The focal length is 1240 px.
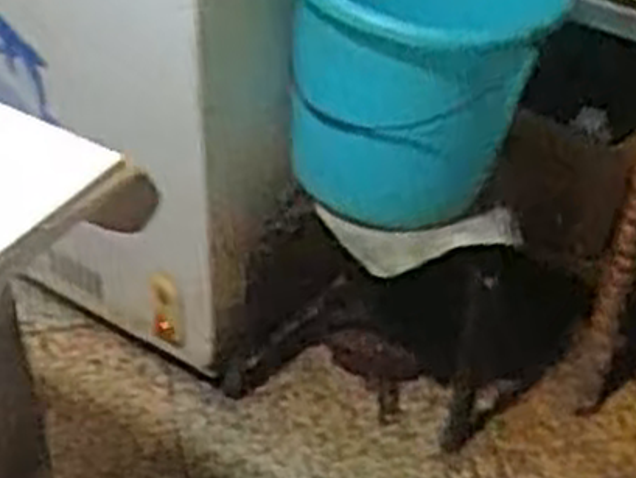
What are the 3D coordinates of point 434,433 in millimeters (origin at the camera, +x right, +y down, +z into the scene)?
(178, 296, 1873)

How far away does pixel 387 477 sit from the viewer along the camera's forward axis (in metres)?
1.818

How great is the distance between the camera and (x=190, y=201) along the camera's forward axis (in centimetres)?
174.9

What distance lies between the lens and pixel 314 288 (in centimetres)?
186.5

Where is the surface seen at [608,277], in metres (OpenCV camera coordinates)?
(0.432, 0.058, 1.837)

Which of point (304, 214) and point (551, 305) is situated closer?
point (304, 214)

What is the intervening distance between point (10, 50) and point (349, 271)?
0.594 m

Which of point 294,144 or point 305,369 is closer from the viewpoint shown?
point 294,144

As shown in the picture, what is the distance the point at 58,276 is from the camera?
6.323ft

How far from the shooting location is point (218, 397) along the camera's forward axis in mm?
1930

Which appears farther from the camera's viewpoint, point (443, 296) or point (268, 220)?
point (443, 296)

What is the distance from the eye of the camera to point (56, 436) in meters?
1.876

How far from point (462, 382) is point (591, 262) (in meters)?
0.275

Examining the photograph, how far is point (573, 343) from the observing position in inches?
75.00

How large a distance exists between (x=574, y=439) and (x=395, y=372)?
29.5cm

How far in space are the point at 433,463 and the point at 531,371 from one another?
0.734 feet

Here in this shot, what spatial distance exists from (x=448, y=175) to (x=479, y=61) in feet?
0.655

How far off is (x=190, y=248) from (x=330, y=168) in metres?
0.268

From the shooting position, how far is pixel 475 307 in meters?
1.945

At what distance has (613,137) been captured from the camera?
1773mm

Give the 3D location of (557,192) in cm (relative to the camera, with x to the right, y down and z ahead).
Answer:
(35.7, -6.9, 184.6)
